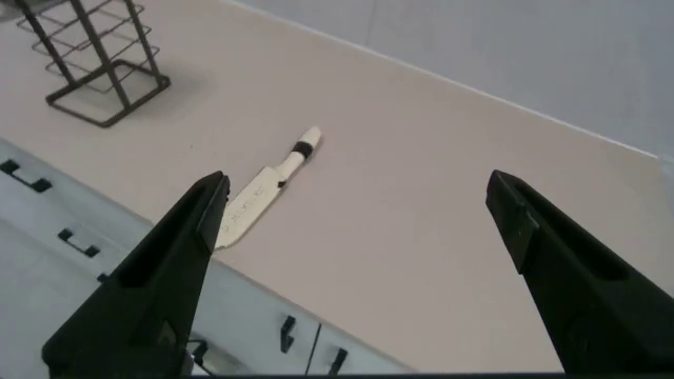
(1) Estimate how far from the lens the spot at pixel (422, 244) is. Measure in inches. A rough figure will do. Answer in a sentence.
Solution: Looking through the camera, the spot at pixel (422, 244) is about 17in away.
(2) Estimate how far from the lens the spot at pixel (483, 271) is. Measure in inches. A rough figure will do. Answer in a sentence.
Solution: Looking through the camera, the spot at pixel (483, 271) is about 16in away.
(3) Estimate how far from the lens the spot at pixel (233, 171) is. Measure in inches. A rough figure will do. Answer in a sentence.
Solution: Looking through the camera, the spot at pixel (233, 171) is about 18in away.
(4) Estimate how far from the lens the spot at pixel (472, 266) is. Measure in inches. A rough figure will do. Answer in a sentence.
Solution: Looking through the camera, the spot at pixel (472, 266) is about 16in away.
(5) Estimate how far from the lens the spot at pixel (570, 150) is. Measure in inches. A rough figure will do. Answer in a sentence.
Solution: Looking through the camera, the spot at pixel (570, 150) is about 22in away.
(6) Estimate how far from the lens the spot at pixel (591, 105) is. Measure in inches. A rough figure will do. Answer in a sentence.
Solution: Looking through the camera, the spot at pixel (591, 105) is about 26in away.
